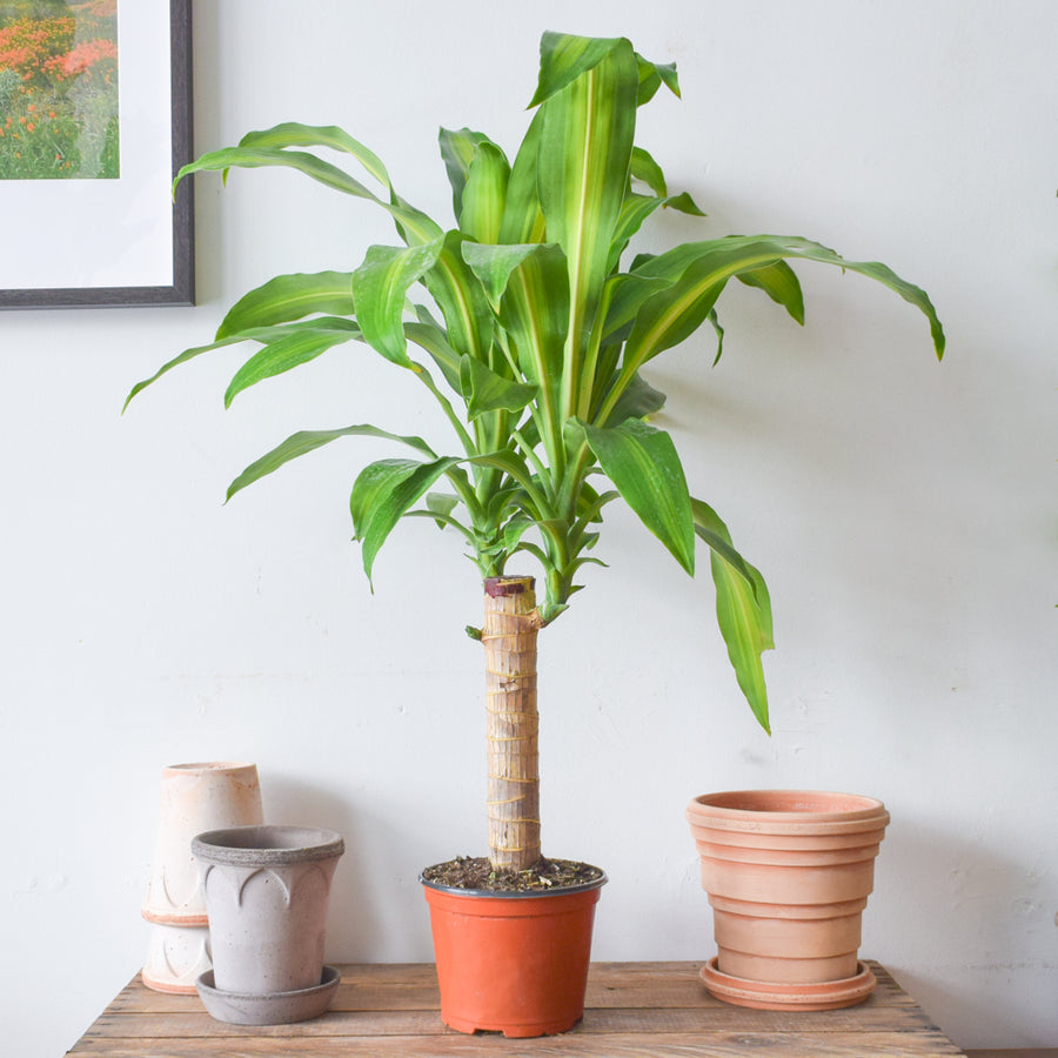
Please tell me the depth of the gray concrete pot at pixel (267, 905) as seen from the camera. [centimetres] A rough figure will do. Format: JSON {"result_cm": 140}
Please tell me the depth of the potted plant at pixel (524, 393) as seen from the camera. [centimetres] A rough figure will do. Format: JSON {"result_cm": 131}
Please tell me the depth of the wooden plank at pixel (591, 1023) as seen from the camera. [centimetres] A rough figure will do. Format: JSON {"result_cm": 141}
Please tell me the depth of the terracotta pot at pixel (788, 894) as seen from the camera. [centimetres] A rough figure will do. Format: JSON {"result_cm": 143}
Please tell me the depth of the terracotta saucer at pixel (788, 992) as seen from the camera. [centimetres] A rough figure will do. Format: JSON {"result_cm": 143}
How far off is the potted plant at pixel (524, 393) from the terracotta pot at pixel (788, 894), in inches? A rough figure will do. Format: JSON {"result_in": 20}
